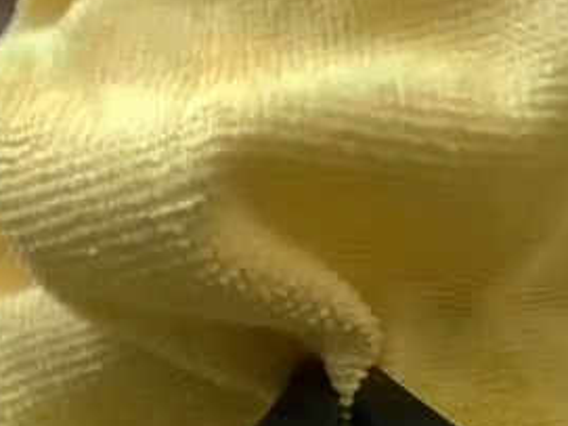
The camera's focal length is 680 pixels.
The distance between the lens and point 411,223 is 4 inches.
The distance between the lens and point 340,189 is 4 inches.
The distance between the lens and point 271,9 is 4 inches.
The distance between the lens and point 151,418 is 4 inches.
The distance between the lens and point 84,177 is 3 inches.
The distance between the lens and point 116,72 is 4 inches.
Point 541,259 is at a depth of 4 inches.
